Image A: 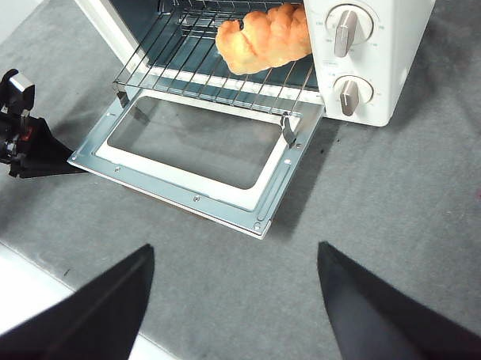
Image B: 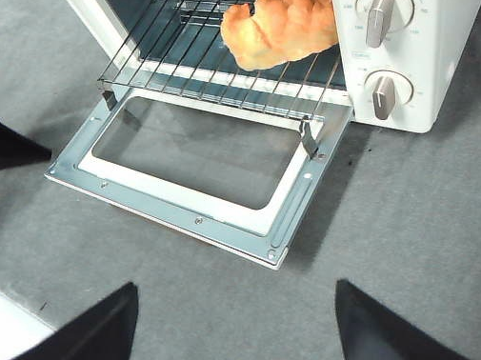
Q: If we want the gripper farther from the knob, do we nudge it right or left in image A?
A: left
